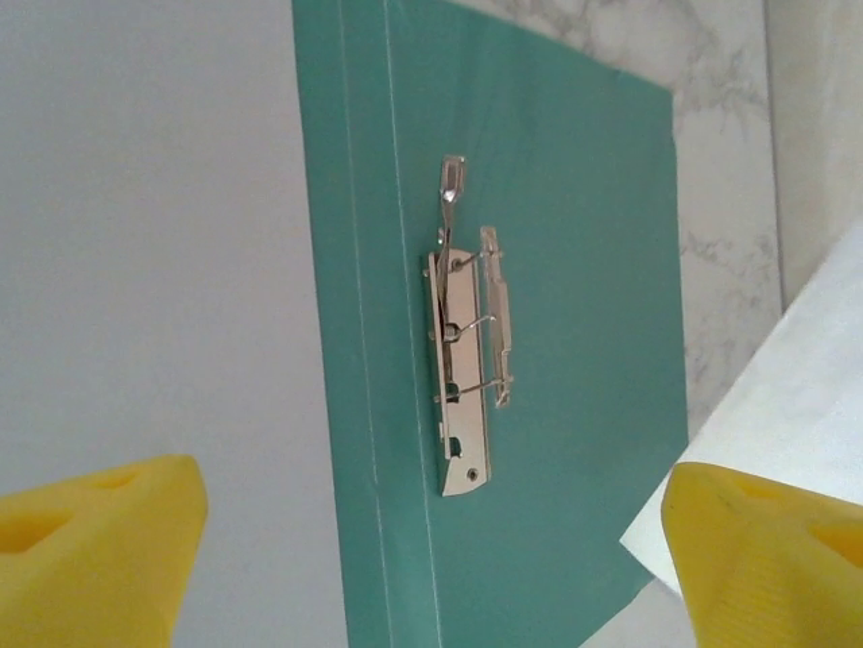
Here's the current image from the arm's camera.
<question>Is the metal clip @ (453, 273) positioned less than 7 centimeters from the arm's fingertips?</question>
<answer>nope</answer>
